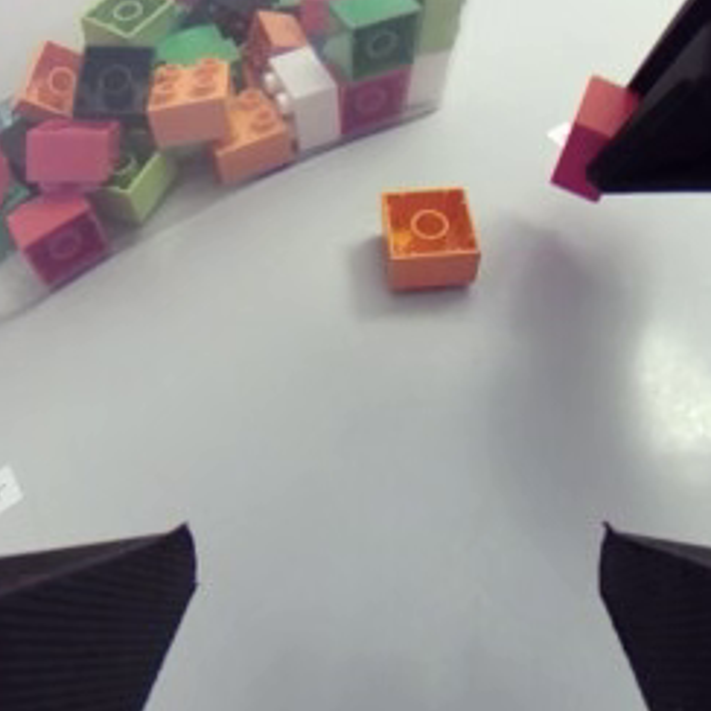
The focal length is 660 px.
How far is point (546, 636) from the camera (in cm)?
19.0
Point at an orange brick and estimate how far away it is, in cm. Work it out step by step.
Position in the image: (429, 234)
Edges: (384, 244), (476, 236)
Size in pixels = √((476 − 384)² + (244 − 236)²) = 92 px
Actual size ≈ 3.4 cm
Distance = focal length × actual size ÷ size in pixels = 660 × 3.4 ÷ 92 = 24.4 cm
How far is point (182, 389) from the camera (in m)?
0.23
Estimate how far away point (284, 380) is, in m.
0.23
